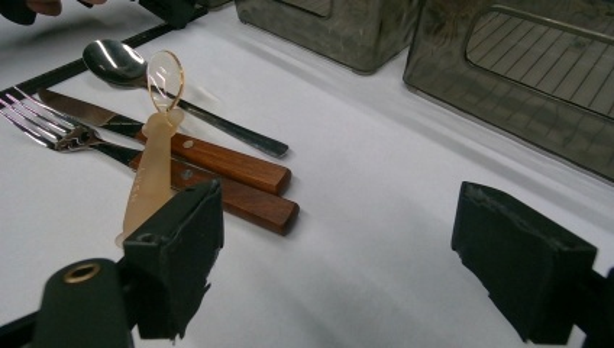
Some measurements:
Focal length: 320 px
1. Does the surface at x=516, y=284 or the pale plastic spoon at pixel x=155, y=161 sit farther from the camera?
A) the pale plastic spoon at pixel x=155, y=161
B) the surface at x=516, y=284
A
2. What's the distance to the surface at x=149, y=68 from the camera position?
A) 0.13 metres
B) 0.08 metres
C) 0.20 metres
C
3. How far from the camera would you say the surface at x=332, y=97 is?
A) 0.21 metres
B) 0.10 metres
A
4. Determine the additional camera distance of the surface at x=359, y=144 over the surface at x=326, y=212.
A) 0.03 metres
B) 0.12 metres
C) 0.08 metres
D) 0.05 metres
A
5. Based on this photo, what's the distance between the surface at x=326, y=212 and the pale plastic spoon at pixel x=155, y=161?
A) 0.26 metres
B) 0.05 metres
C) 0.15 metres
D) 0.09 metres
D
6. does the surface at x=362, y=205 sit further than 0.3 metres away from the lens
A) No
B) Yes
A
7. Could you estimate how far the surface at x=533, y=61 is from the camera?
A) 0.22 metres
B) 0.48 metres
C) 0.04 metres
D) 0.10 metres
A
